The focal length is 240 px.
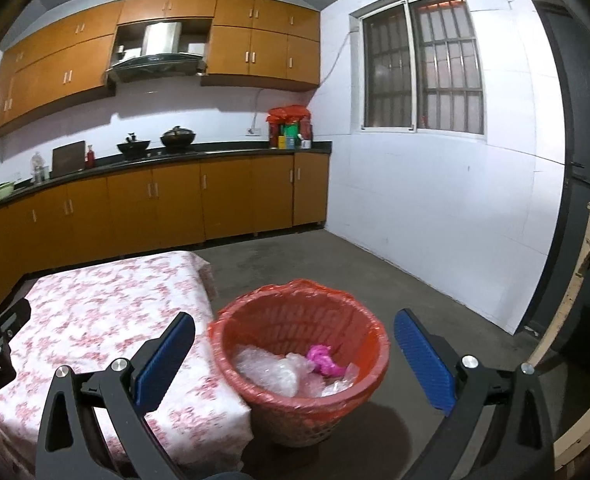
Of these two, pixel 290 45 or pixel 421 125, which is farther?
pixel 290 45

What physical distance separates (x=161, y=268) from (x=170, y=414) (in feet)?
1.34

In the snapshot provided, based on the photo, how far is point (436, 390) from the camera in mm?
63

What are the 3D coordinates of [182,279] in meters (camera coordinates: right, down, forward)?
(-0.258, 0.088, 0.499)

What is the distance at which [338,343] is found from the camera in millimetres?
474

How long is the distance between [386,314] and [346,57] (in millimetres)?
2092

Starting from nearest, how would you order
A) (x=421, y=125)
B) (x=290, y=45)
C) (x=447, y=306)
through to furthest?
(x=447, y=306) → (x=421, y=125) → (x=290, y=45)

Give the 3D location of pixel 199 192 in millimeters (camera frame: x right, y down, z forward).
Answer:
(-733, -365, 1720)

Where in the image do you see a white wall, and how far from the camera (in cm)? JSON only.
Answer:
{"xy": [431, 225], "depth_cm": 136.9}

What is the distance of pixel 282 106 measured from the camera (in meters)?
2.34

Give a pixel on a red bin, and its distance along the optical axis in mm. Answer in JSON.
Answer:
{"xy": [299, 357], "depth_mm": 411}

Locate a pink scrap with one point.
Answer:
[324,359]

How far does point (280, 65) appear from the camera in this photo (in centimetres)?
181.7

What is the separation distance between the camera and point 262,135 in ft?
7.71

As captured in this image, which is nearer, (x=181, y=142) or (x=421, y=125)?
(x=421, y=125)

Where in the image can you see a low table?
(93,322)

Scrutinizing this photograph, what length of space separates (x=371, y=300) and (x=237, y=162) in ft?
4.57

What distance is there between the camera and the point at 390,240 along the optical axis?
1.71 meters

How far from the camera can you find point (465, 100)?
3.607 feet

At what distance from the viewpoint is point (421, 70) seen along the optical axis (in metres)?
1.28

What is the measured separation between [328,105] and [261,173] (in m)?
0.97
